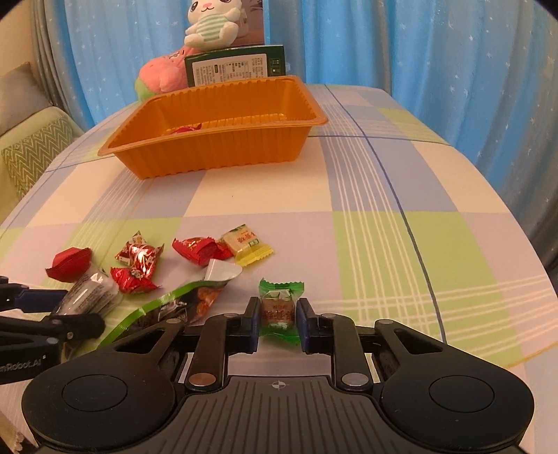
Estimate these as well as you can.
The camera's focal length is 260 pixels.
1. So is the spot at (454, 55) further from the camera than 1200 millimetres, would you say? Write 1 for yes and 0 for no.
0
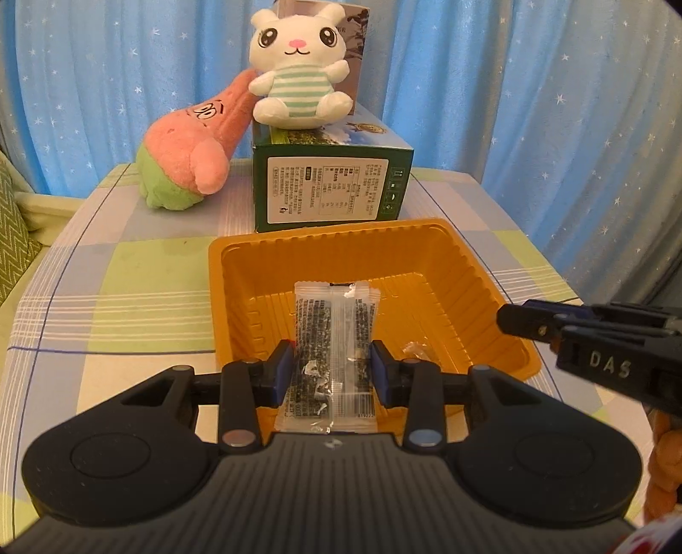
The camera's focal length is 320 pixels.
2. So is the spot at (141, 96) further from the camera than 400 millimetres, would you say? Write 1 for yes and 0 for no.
1
